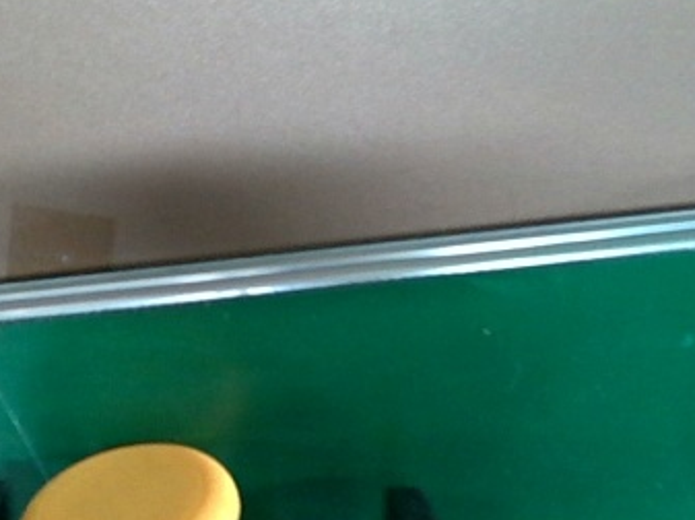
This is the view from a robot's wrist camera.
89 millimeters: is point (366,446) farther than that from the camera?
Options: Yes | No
Yes
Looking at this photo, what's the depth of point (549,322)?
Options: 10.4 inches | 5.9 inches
5.9 inches
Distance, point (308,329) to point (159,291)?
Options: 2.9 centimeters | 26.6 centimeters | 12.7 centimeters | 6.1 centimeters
2.9 centimeters
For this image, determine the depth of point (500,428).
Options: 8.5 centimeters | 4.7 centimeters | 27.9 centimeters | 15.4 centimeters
15.4 centimeters
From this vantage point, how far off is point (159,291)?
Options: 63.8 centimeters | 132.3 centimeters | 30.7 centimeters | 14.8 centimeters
14.8 centimeters
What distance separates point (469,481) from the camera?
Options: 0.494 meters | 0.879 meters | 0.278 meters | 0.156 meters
0.156 meters
